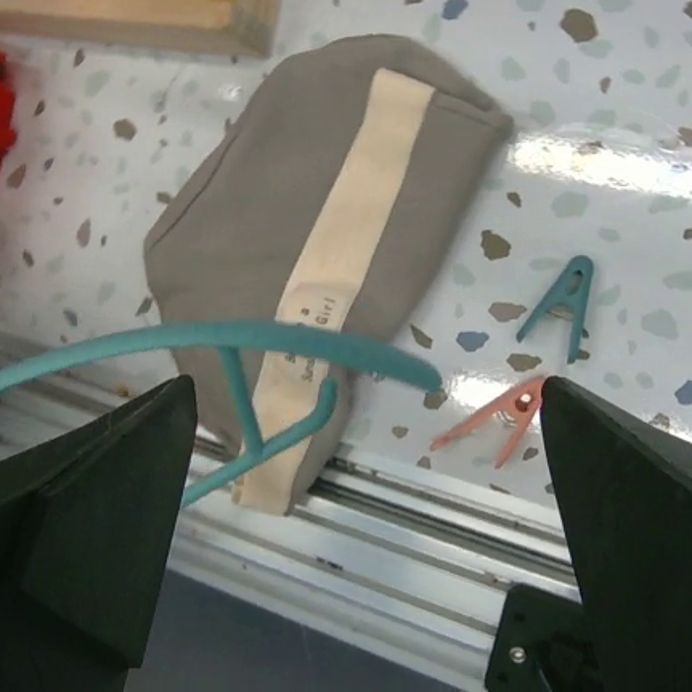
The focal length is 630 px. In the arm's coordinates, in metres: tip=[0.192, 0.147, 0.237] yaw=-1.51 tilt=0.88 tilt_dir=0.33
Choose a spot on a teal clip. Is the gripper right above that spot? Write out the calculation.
Teal clip: at (569, 294)
Spot straight below the gripper: (494, 330)
Gap right in the picture ≈ 0.041 m
Gap up in the picture ≈ 0.021 m
Picture right, in the arm's axes = (cos(yaw), sin(yaw)) = (cos(-1.51), sin(-1.51)) = (0.061, -0.998)
Picture up, in the arm's axes = (-sin(yaw), cos(yaw)) = (0.998, 0.061)
Move = gap right × picture right + gap up × picture up = 0.041 × (0.061, -0.998) + 0.021 × (0.998, 0.061) = (0.023, -0.040) m
New position = tip + move = (0.192, 0.147) + (0.023, -0.040) = (0.215, 0.107) m
Distance to move = √(0.023² + (-0.040)²) = 0.046 m
Lined up (within 0.02 m)? 0.046 ≥ 0.02, so no
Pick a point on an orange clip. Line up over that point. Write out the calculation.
Orange clip: at (522, 402)
Spot straight below the gripper: (494, 330)
Gap right in the picture ≈ 0.017 m
Gap up in the picture ≈ -0.041 m
Picture right, in the arm's axes = (cos(yaw), sin(yaw)) = (cos(-1.51), sin(-1.51)) = (0.061, -0.998)
Picture up, in the arm's axes = (-sin(yaw), cos(yaw)) = (0.998, 0.061)
Move = gap right × picture right + gap up × picture up = 0.017 × (0.061, -0.998) + (-0.041) × (0.998, 0.061) = (-0.040, -0.019) m
New position = tip + move = (0.192, 0.147) + (-0.040, -0.019) = (0.152, 0.128) m
Distance to move = √((-0.040)² + (-0.019)²) = 0.044 m
Already lined up (within 0.02 m)? 0.044 ≥ 0.02, so no
